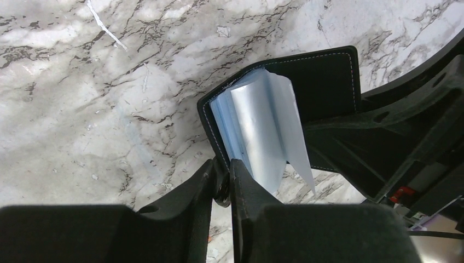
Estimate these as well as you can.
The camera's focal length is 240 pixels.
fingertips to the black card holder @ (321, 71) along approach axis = 4.7 cm
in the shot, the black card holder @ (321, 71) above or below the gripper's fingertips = above
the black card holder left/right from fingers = 6.4 cm to the right
